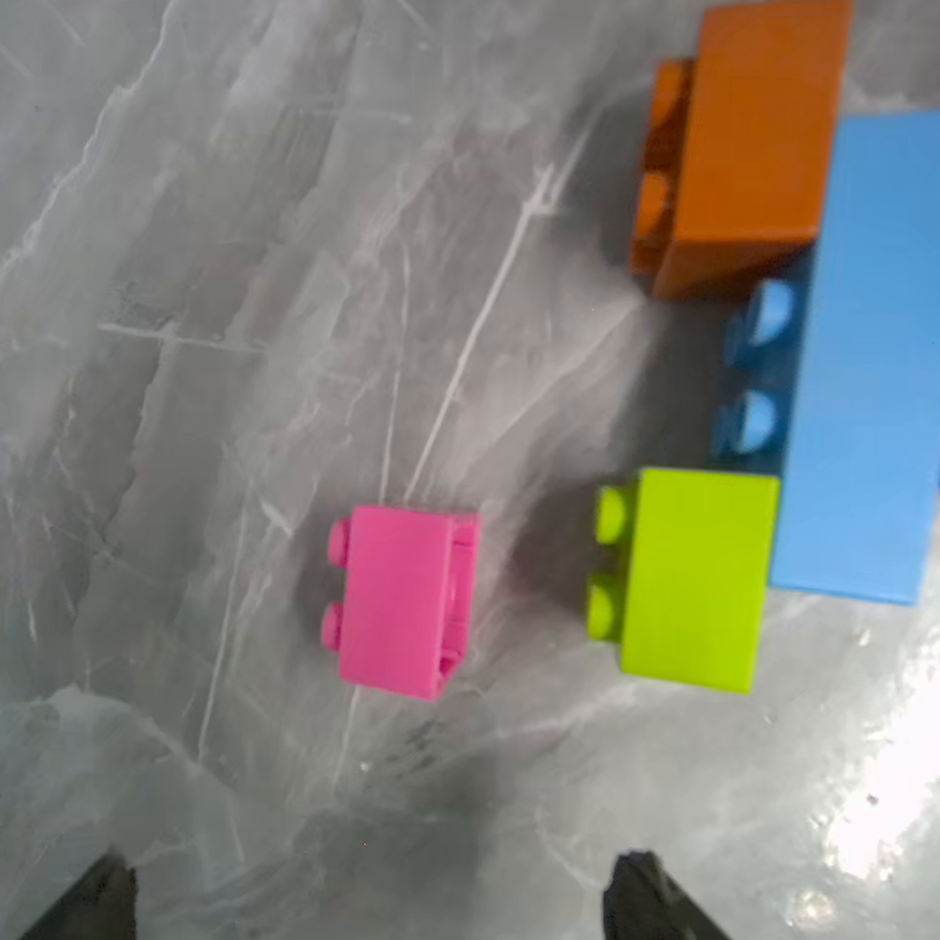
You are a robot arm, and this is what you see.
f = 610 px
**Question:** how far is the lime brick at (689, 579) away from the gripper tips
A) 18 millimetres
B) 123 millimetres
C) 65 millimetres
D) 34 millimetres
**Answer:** C) 65 millimetres

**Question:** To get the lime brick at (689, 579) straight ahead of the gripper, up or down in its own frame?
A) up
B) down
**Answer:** A) up

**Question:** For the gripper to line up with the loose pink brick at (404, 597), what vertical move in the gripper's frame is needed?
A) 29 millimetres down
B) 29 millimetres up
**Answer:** B) 29 millimetres up

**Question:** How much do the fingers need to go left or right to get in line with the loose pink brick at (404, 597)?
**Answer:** 3 millimetres to the right

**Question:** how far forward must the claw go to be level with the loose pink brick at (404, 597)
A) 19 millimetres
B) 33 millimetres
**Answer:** B) 33 millimetres

